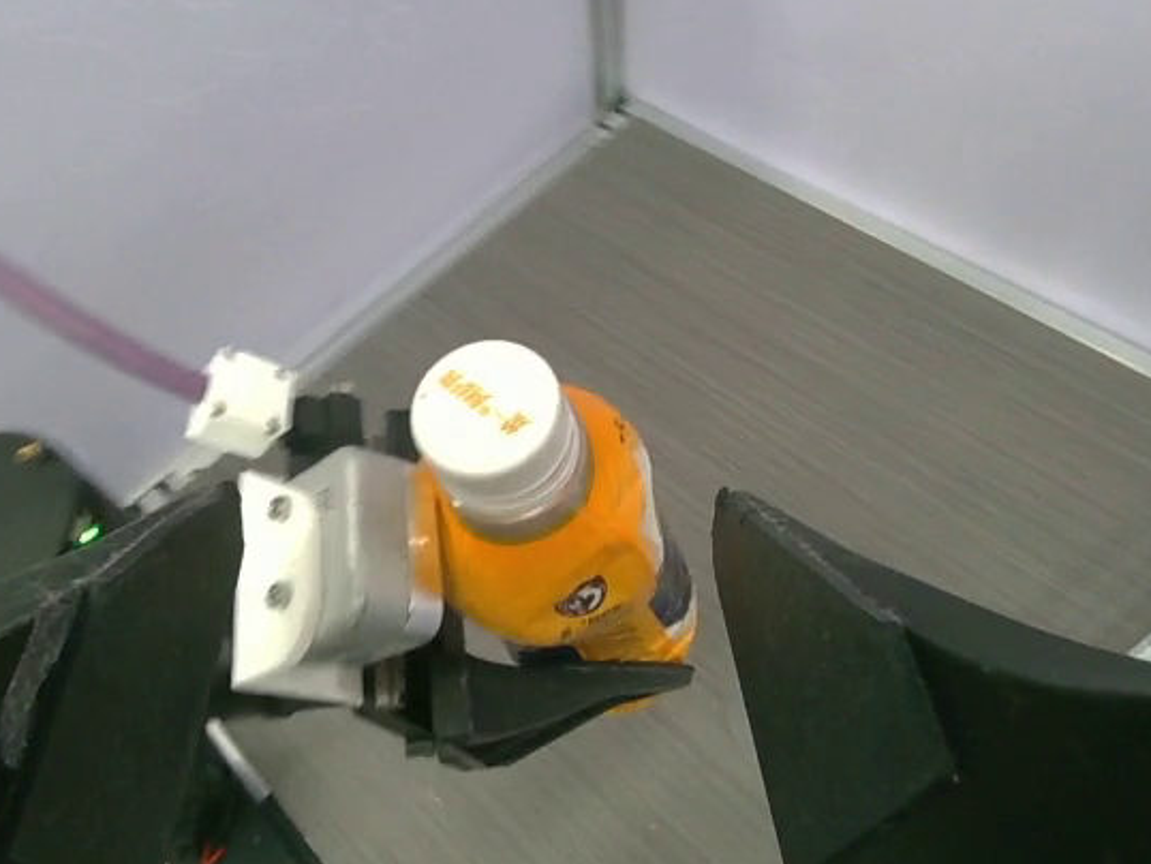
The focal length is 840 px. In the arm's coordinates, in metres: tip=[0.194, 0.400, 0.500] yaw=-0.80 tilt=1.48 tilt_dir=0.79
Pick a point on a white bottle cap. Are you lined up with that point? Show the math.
White bottle cap: pixel (495, 426)
Where the gripper would land if it went straight down: (504, 594)
Gap right in the picture: about 0.005 m
Gap up in the picture: about 0.014 m
Picture right, in the arm's axes = (cos(yaw), sin(yaw)) = (cos(-0.80), sin(-0.80)) = (0.697, -0.717)
Picture up, in the arm's axes = (-sin(yaw), cos(yaw)) = (0.717, 0.697)
Move = gap right * picture right + gap up * picture up = 0.005 * (0.697, -0.717) + 0.014 * (0.717, 0.697) = (0.014, 0.006) m
Goal = tip + move = (0.194, 0.400) + (0.014, 0.006) = (0.208, 0.406) m
Length of the move = sqrt(0.014^2 + 0.006^2) = 0.015 m
Lined up (within 0.02 m)? 0.015 < 0.02, so yes
